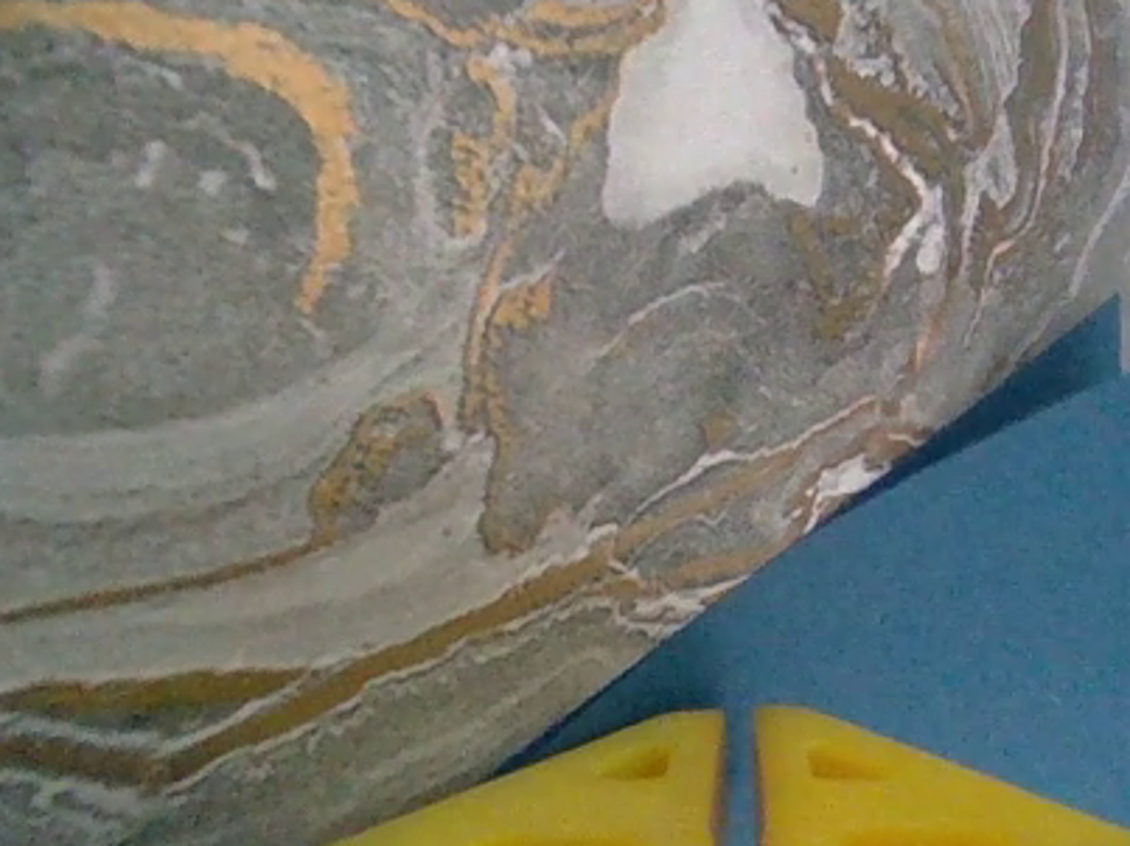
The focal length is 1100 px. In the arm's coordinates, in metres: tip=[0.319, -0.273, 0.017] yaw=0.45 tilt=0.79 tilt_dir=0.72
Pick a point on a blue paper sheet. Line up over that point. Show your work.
Blue paper sheet: pixel (1036, 609)
Spot straight below the gripper: (713, 758)
Gap right in the image: about 0.042 m
Gap up in the image: about 0.002 m
Image right, in the arm's axes = (cos(yaw), sin(yaw)) = (cos(0.45), sin(0.45)) = (0.900, 0.435)
Image up, in the arm's axes = (-sin(yaw), cos(yaw)) = (-0.435, 0.900)
Move = gap right * image right + gap up * image up = 0.042 * (0.900, 0.435) + 0.002 * (-0.435, 0.900) = (0.037, 0.020) m
Target = tip + move = (0.319, -0.273) + (0.037, 0.020) = (0.356, -0.253) m
Distance to move = sqrt(0.037^2 + 0.020^2) = 0.042 m
Already lined up (within 0.02 m)? 0.042 >= 0.02, so no
